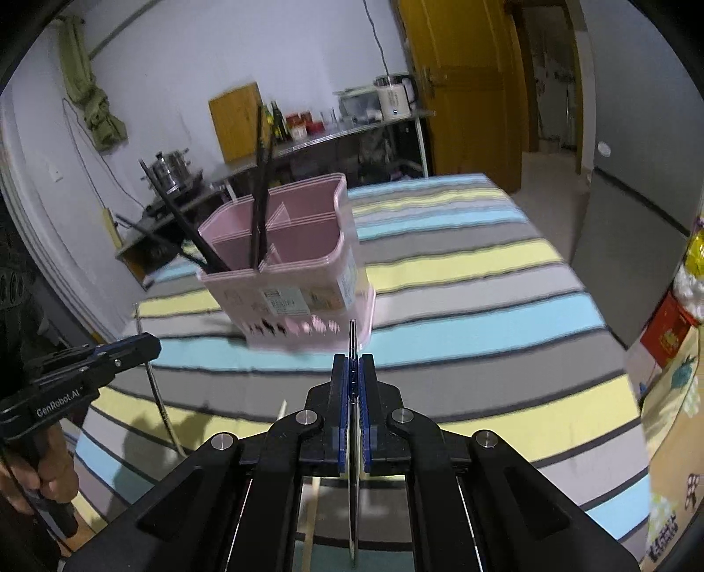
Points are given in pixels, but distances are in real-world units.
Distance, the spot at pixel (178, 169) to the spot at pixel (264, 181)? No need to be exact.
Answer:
53 inches.
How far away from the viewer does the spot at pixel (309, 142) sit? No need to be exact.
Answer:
44 inches.
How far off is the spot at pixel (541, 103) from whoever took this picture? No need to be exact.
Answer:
78 inches.
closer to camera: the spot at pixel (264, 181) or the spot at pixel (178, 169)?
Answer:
The spot at pixel (264, 181).
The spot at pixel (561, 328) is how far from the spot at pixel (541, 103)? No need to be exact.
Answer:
143 inches.
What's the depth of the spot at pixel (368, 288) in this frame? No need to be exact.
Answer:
12 inches.
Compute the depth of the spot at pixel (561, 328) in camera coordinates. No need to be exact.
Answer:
8 inches.
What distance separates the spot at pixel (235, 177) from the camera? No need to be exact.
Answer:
47 inches.
